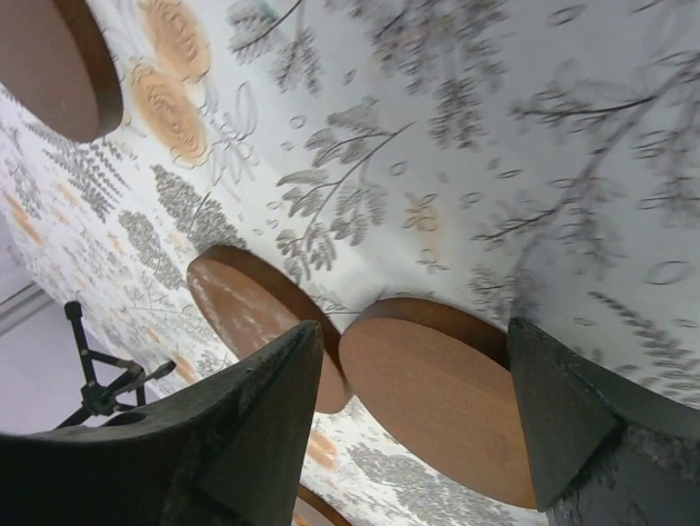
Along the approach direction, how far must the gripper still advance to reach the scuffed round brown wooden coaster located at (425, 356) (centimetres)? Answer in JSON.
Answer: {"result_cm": 0.5}
